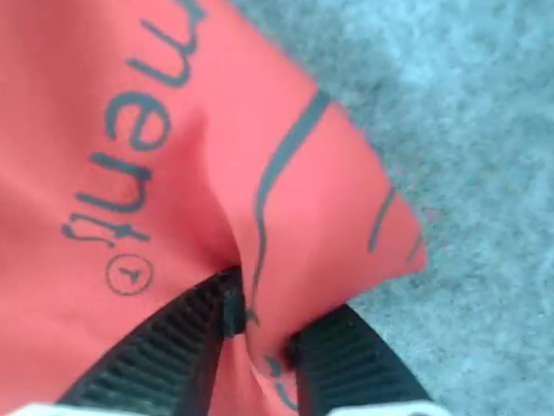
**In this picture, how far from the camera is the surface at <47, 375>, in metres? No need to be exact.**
0.16 metres

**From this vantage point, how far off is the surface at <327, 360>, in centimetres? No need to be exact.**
10 centimetres

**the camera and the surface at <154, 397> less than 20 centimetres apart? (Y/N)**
Y

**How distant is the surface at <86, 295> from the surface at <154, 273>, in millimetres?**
27 millimetres

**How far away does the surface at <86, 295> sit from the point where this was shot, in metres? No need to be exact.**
0.15 metres

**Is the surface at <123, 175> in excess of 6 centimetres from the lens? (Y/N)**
Y

